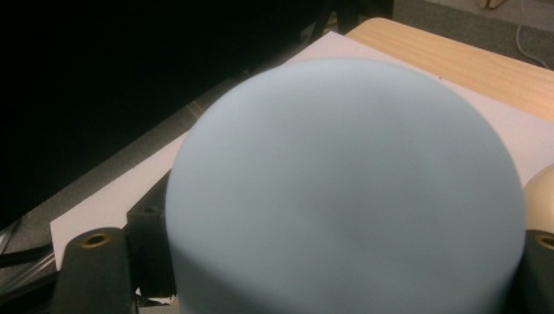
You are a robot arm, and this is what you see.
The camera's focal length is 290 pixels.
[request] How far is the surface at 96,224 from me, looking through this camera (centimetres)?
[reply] 35.7 cm, roughly.
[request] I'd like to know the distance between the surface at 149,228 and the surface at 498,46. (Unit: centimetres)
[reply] ~171.4 cm
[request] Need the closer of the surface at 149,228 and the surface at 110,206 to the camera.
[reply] Pretty sure it's the surface at 149,228.
